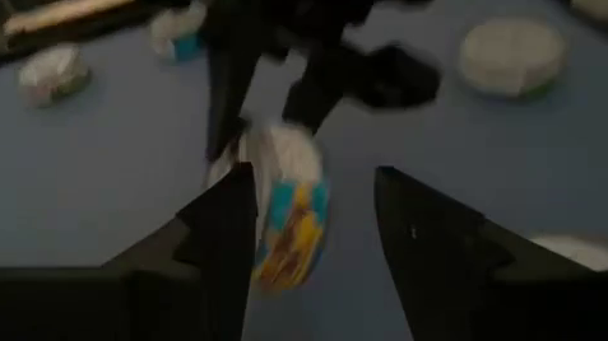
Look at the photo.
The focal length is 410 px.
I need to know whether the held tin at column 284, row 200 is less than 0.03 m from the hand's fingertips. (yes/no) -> No.
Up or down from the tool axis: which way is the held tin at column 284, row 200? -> Down.
